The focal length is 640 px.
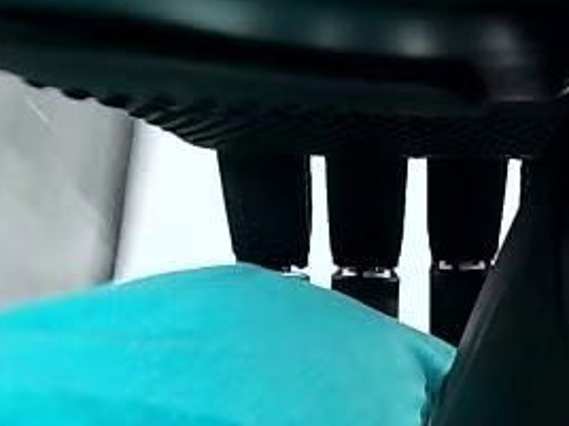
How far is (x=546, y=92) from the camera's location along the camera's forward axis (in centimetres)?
6.0

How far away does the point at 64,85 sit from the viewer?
6.9 centimetres

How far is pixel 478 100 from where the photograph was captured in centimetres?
6.3

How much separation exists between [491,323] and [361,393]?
47 mm

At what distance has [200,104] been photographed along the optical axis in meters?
0.075

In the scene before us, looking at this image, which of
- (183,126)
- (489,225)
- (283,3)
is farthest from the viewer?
(489,225)

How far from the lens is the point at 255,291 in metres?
0.114

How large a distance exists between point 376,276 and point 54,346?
0.217 ft

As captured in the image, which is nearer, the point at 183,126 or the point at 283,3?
the point at 283,3

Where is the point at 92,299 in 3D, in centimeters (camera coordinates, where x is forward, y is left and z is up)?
(11.2, 3.0, -1.4)

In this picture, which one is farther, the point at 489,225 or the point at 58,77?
the point at 489,225

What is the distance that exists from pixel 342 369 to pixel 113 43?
0.064 m

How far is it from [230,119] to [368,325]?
1.94 inches

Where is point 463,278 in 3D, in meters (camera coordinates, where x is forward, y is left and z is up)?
(0.139, -0.040, -0.014)

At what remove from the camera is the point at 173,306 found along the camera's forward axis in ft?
0.362

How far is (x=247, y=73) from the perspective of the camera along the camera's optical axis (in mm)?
62

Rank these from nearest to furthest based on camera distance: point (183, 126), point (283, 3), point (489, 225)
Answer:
point (283, 3) → point (183, 126) → point (489, 225)

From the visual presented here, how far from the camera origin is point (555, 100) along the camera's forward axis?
63mm

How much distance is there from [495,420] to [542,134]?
0.121ft

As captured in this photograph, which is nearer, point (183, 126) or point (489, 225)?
point (183, 126)

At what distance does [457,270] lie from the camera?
140mm

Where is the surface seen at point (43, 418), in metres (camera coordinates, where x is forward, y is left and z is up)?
(0.099, 0.034, -0.030)
